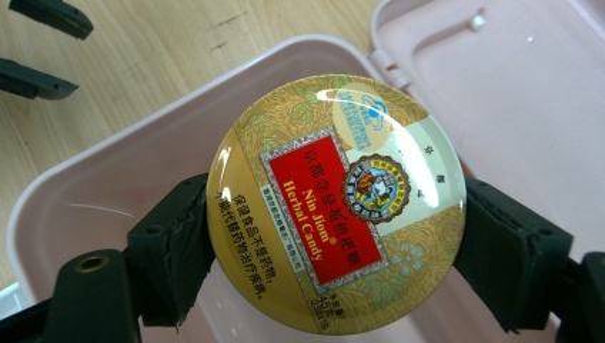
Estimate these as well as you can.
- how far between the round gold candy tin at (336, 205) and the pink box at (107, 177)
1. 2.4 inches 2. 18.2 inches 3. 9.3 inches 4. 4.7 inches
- 4. 4.7 inches
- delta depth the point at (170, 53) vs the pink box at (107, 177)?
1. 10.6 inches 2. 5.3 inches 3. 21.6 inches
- 2. 5.3 inches
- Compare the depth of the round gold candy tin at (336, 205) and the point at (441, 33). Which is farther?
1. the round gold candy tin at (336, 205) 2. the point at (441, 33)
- 2. the point at (441, 33)
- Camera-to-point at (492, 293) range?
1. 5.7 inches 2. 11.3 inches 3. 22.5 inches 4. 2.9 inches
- 4. 2.9 inches
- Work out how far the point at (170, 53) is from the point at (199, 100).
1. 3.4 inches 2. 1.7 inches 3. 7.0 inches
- 3. 7.0 inches
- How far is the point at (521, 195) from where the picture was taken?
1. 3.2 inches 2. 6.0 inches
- 2. 6.0 inches
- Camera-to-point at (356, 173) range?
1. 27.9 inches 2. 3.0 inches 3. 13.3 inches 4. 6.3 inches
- 2. 3.0 inches
